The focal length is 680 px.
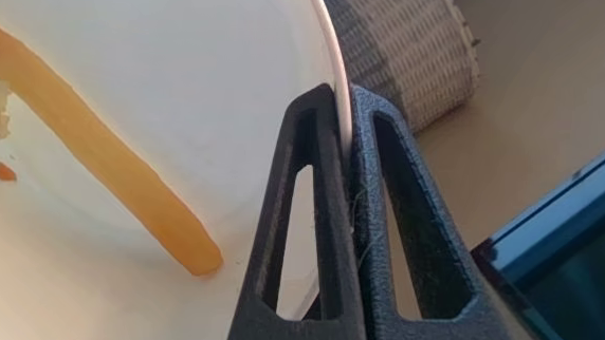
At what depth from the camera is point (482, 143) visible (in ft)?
3.780

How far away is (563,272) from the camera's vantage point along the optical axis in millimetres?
797

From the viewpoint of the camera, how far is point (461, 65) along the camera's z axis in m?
1.201

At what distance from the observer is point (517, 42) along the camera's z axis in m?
1.230

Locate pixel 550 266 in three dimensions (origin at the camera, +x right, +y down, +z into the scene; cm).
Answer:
(28.9, 11.3, 81.1)

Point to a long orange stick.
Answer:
[69,124]

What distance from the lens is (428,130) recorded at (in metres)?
1.242

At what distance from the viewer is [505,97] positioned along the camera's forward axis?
1175 millimetres

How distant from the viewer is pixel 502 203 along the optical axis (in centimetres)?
104.8

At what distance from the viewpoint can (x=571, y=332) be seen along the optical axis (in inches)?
29.71
